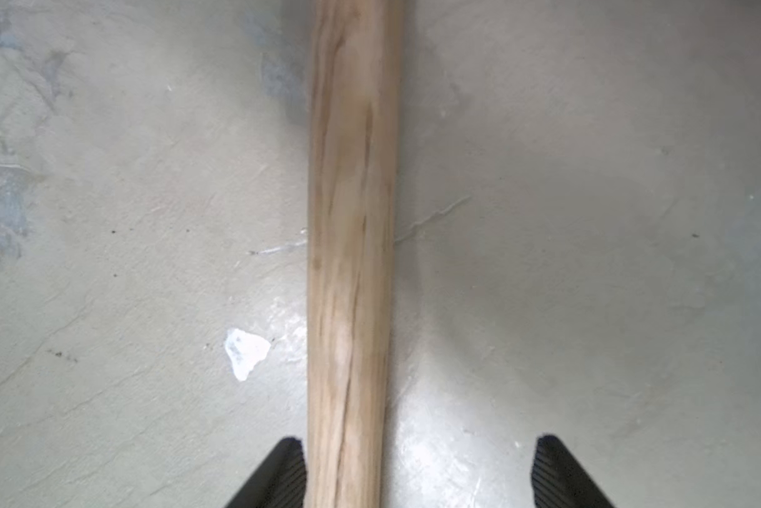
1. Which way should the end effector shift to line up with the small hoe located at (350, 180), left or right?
left
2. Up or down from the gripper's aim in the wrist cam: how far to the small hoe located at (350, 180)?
4.4cm up
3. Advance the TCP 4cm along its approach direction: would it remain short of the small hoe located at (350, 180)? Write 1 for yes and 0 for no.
1
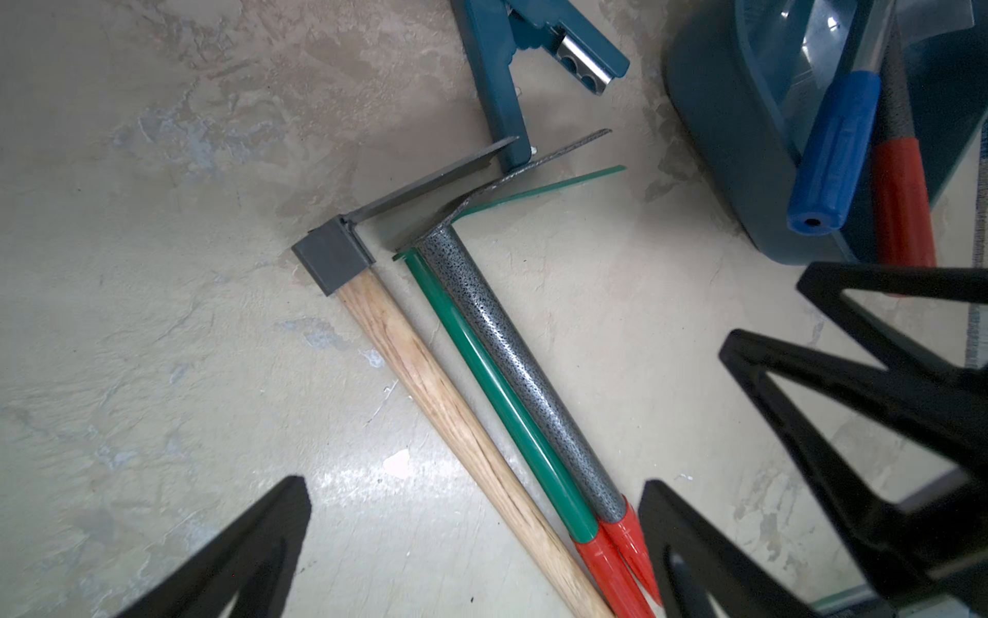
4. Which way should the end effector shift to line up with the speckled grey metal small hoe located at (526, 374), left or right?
right
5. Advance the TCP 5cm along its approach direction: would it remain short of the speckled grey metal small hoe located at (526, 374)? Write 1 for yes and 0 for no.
1
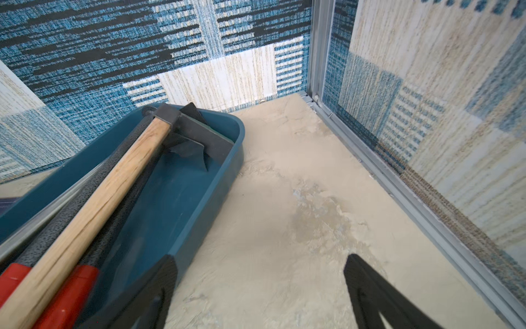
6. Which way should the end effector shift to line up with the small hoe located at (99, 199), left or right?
left
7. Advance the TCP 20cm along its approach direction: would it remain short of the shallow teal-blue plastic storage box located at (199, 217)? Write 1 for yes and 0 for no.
0
